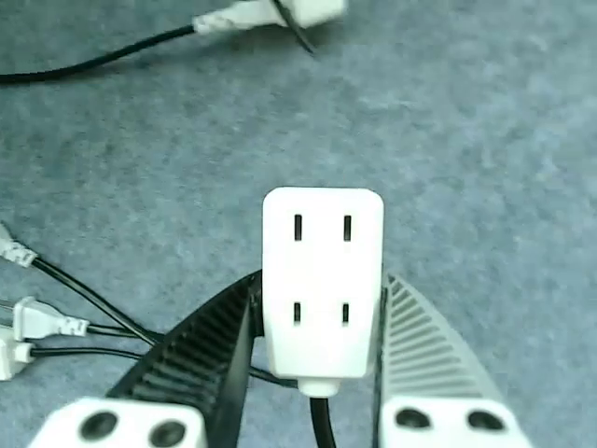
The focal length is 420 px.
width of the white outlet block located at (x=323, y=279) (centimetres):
3
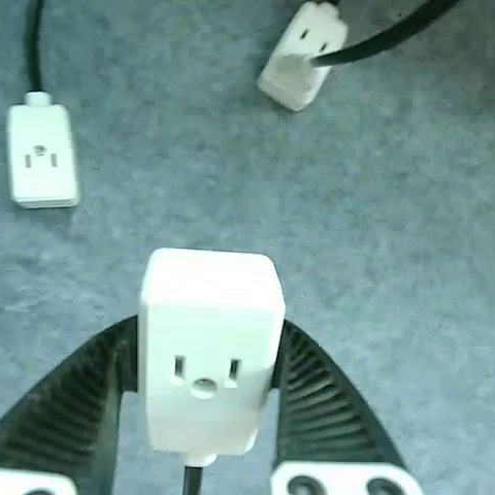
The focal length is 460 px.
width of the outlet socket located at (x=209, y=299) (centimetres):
3
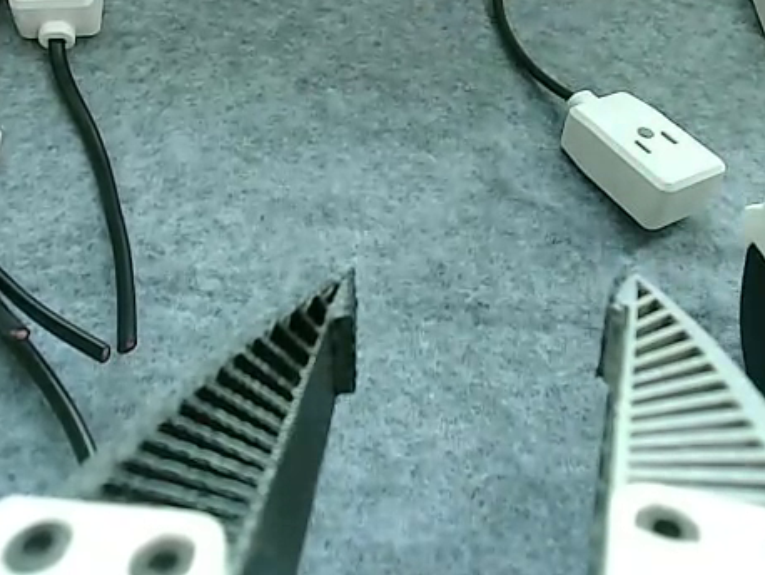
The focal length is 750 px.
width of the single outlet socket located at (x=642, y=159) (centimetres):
3
